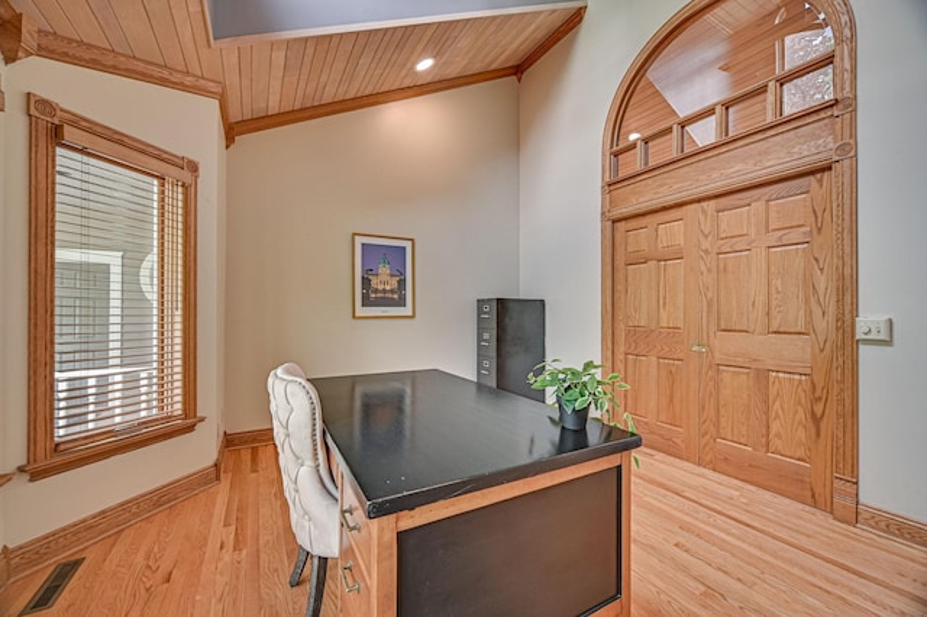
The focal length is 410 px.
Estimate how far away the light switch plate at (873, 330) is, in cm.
205.1
